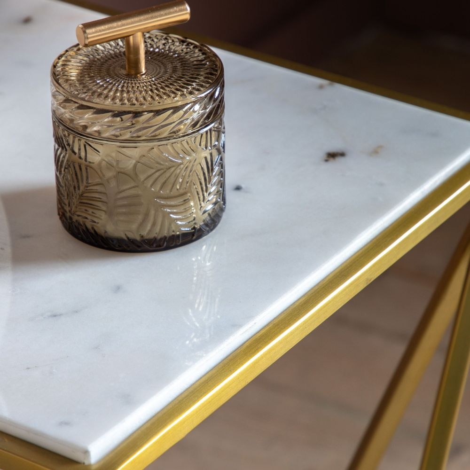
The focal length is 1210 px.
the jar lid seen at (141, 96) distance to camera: 609 mm
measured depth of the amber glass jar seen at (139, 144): 612 mm
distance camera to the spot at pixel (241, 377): 589 mm
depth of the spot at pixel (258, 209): 692 mm
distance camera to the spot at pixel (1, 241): 659 mm
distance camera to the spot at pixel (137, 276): 636 mm
